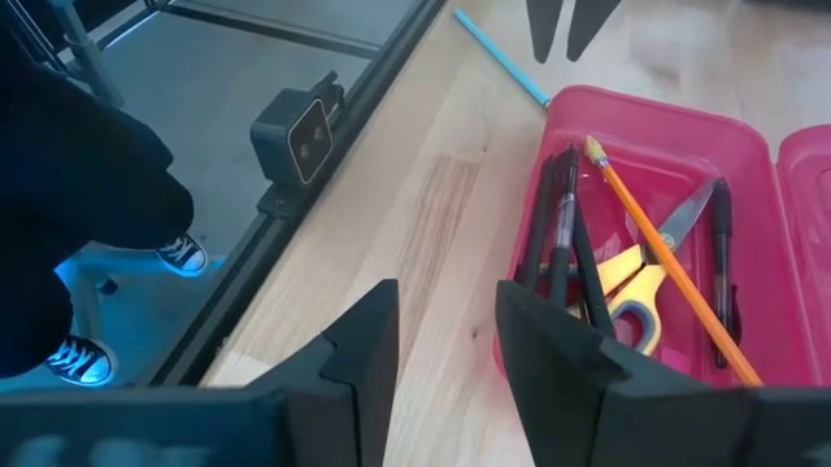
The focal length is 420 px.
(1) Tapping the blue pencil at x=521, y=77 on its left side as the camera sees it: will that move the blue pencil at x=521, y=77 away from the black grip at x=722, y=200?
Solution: no
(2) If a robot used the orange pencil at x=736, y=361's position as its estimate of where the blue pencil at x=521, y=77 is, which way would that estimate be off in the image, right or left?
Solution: right
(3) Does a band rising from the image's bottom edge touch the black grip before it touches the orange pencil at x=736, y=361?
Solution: no
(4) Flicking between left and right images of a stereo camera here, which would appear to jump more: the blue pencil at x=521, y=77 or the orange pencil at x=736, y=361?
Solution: the orange pencil
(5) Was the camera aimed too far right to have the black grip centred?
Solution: no
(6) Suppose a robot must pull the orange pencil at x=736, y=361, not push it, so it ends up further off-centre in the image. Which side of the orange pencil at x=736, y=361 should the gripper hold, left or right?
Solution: right
